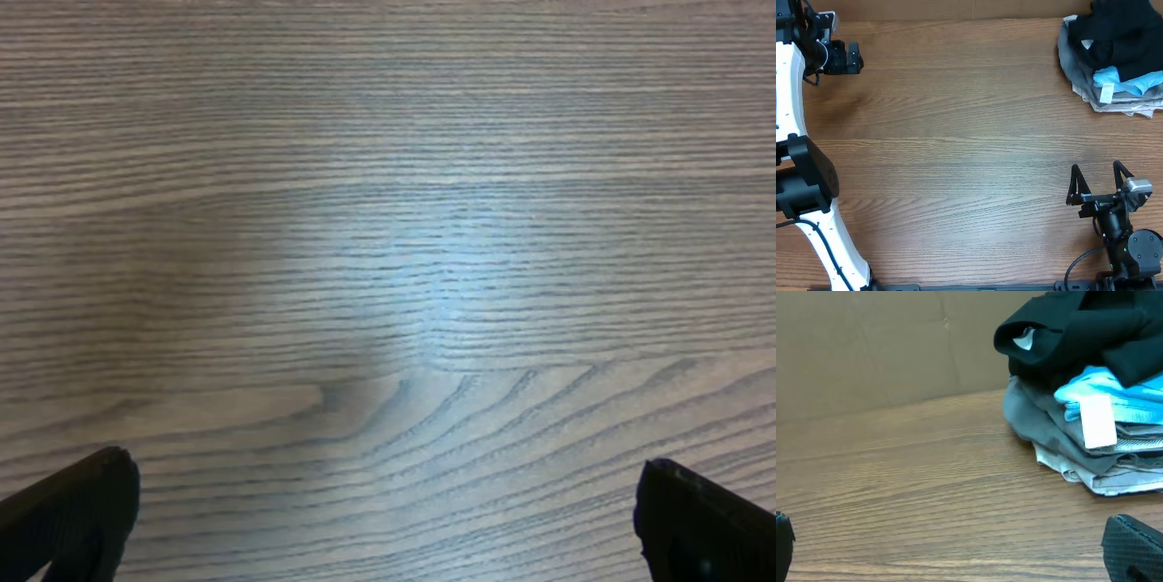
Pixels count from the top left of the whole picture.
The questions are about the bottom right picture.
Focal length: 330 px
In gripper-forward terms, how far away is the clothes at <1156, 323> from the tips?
The clothes at <1156, 323> is 245 millimeters ahead.
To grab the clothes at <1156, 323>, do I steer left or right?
Easy: right.
